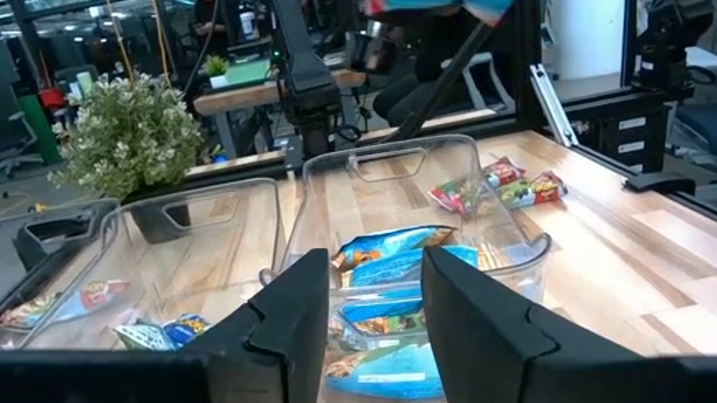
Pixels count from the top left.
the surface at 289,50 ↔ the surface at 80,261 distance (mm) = 430
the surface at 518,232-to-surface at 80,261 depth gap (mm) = 258
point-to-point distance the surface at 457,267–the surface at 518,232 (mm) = 247
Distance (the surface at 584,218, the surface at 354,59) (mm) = 289
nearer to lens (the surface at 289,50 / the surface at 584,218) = surface at 584,218
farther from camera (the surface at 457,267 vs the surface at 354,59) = surface at 354,59
